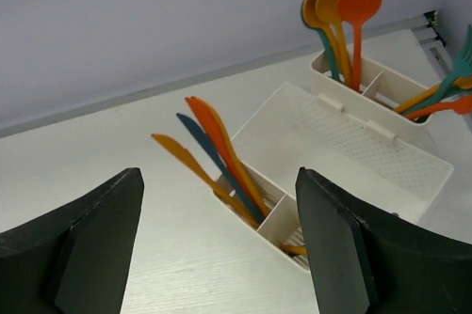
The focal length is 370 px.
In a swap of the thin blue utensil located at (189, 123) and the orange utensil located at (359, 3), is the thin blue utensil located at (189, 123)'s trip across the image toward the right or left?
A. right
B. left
A. right
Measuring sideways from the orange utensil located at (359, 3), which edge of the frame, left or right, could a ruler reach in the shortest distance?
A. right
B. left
A. right
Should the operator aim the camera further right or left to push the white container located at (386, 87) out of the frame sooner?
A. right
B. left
B. left
